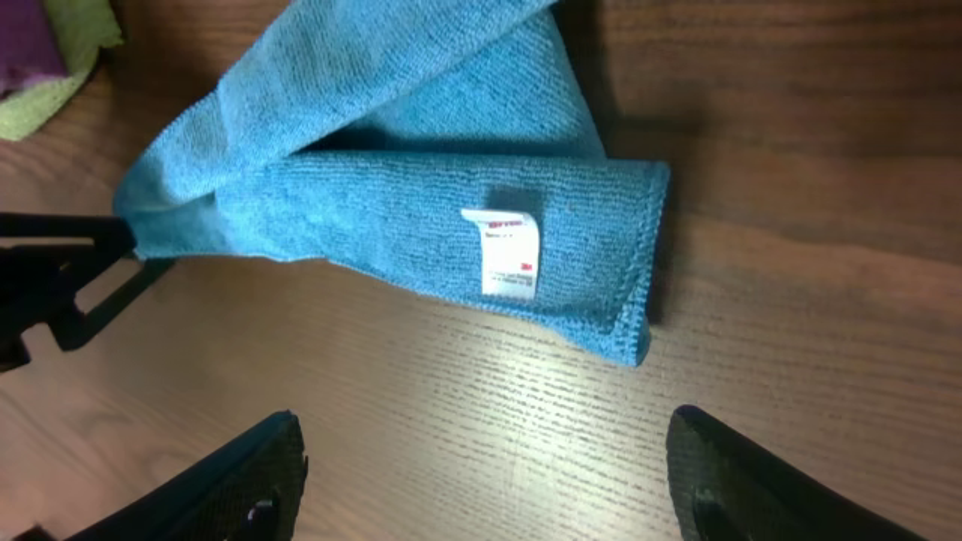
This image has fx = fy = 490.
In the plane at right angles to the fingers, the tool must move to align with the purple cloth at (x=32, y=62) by 25.4 cm to the left and 6.4 cm up.
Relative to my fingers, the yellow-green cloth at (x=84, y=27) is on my left.
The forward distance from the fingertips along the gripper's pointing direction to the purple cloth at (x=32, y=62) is 22.6 cm.
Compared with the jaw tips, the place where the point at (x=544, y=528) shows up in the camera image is lower.
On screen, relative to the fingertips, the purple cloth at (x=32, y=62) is higher.
